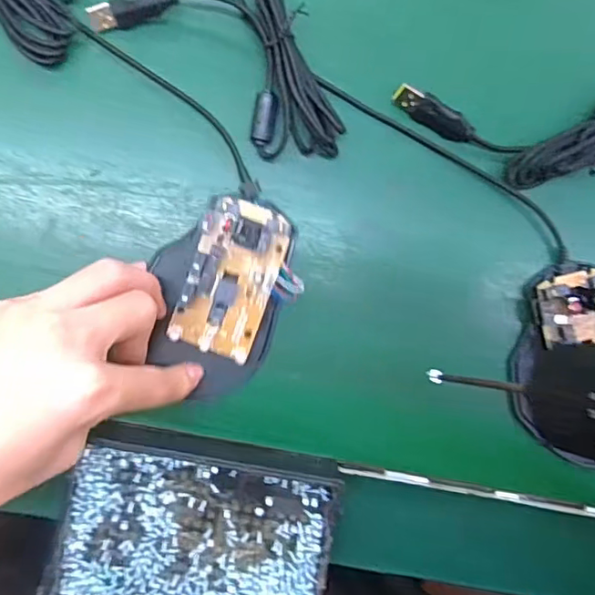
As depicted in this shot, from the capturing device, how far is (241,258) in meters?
0.296

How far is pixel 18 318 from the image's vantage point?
221 millimetres

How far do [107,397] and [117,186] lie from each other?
0.414 feet

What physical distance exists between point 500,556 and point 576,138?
0.772ft

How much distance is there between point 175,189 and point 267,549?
197 millimetres

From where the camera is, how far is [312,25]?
1.060 ft

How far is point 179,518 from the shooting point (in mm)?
299

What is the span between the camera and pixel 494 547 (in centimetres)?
33.6

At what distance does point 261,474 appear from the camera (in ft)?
0.984

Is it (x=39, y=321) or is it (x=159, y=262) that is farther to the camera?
(x=159, y=262)

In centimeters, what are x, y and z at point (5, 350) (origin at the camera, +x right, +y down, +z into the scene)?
(-11.5, 2.0, 21.5)

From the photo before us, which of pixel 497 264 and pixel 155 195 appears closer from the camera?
pixel 155 195

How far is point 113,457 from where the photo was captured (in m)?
0.288

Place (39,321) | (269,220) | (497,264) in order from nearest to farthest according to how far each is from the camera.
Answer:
(39,321)
(269,220)
(497,264)

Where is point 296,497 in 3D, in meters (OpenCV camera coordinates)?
(-0.001, 0.103, 0.304)

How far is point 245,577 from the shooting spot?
1.005 ft

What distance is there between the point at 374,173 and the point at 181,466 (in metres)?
0.196

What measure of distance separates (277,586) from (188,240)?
0.616 ft

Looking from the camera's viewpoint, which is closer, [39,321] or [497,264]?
[39,321]

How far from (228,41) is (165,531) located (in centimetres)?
26.4

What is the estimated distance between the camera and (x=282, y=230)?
0.297 metres

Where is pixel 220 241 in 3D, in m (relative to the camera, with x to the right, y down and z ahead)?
(-0.041, -0.031, 0.295)

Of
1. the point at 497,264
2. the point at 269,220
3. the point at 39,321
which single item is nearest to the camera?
the point at 39,321
